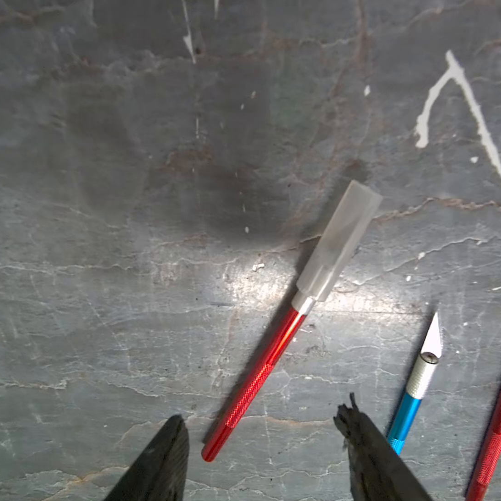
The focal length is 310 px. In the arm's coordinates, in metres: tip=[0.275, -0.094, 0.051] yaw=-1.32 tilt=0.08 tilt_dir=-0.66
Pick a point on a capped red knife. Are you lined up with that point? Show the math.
Capped red knife: pixel (257, 375)
Where the gripper would land: (262, 359)
Offset right in the image ≈ -0.003 m
Offset up in the image ≈ -0.008 m
Image right, in the arm's axes = (cos(yaw), sin(yaw)) = (cos(-1.32), sin(-1.32)) = (0.248, -0.969)
Image up, in the arm's axes = (-sin(yaw), cos(yaw)) = (0.969, 0.248)
Move = offset right * image right + offset up * image up = -0.003 * (0.248, -0.969) + (-0.008) * (0.969, 0.248) = (-0.008, 0.001) m
New position = tip + move = (0.275, -0.094) + (-0.008, 0.001) = (0.267, -0.093) m
Distance to move = sqrt((-0.008)^2 + 0.001^2) = 0.008 m
Lined up (within 0.02 m)? 0.008 < 0.02, so yes
